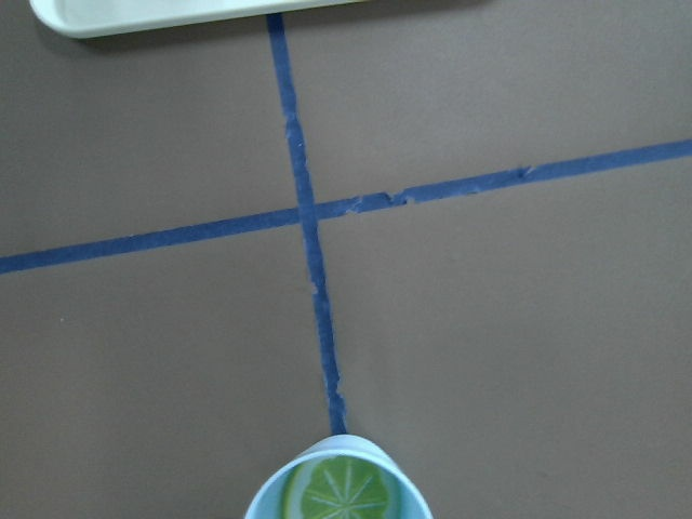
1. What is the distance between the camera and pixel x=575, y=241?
Maybe 29.1 centimetres.
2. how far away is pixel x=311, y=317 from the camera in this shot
About 28.9 centimetres from the camera.
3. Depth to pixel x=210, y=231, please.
I'd say 29.7 centimetres.
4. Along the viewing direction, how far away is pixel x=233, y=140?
Its depth is about 30.5 centimetres.
